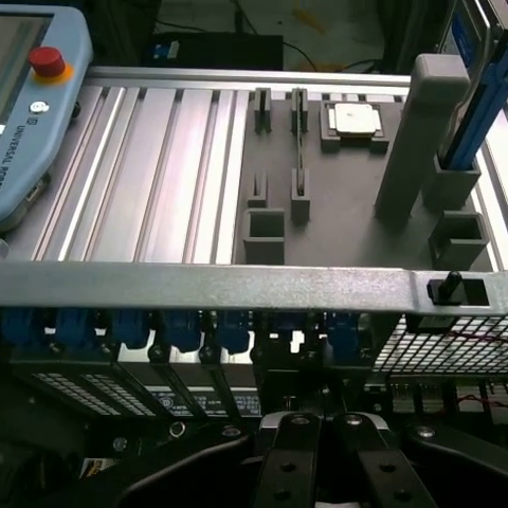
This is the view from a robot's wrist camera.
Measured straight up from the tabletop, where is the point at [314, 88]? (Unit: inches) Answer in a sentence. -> Its height is 0.0 in.
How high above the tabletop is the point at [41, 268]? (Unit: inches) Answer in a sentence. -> It's 6.7 in up.
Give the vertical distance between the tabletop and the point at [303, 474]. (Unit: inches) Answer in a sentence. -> Its height is 7.8 in.
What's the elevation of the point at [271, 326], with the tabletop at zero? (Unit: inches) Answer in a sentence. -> Its height is 5.2 in.
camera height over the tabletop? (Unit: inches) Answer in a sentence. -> The camera is at 11.4 in.
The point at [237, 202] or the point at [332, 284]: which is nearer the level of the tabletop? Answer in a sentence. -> The point at [237, 202] is lower.
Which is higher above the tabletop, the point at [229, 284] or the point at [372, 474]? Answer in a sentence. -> It's the point at [372, 474].
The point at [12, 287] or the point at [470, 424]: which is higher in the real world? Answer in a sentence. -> The point at [12, 287] is higher.
